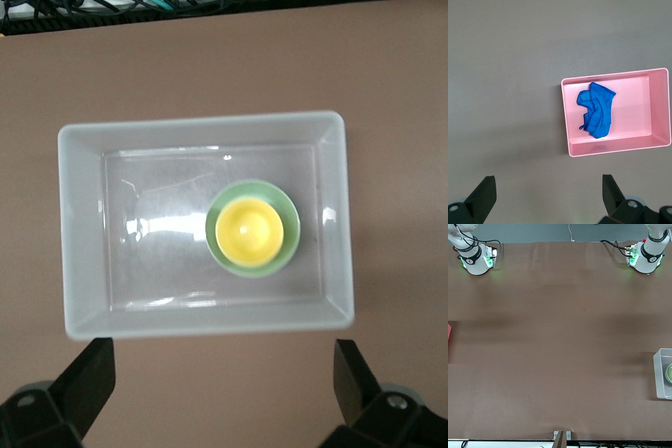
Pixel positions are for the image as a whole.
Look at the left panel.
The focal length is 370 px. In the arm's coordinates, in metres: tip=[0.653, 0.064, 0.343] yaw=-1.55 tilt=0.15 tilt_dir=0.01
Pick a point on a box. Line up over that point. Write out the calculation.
Box: at (81, 236)
Going straight down, the gripper lands at: (240, 281)
Offset right in the image ≈ -0.188 m
Offset up in the image ≈ 0.064 m
Image right, in the arm's axes = (cos(yaw), sin(yaw)) = (cos(-1.55), sin(-1.55)) = (0.021, -1.000)
Image up, in the arm's axes = (-sin(yaw), cos(yaw)) = (1.000, 0.021)
Move = offset right · image right + offset up · image up = -0.188 · (0.021, -1.000) + 0.064 · (1.000, 0.021) = (0.060, 0.189) m
Target = tip + move = (0.653, 0.064) + (0.060, 0.189) = (0.713, 0.253) m
Distance to move = √(0.060² + 0.189²) = 0.198 m
Lined up before moving (within 0.02 m)? 0.198 ≥ 0.02, so no
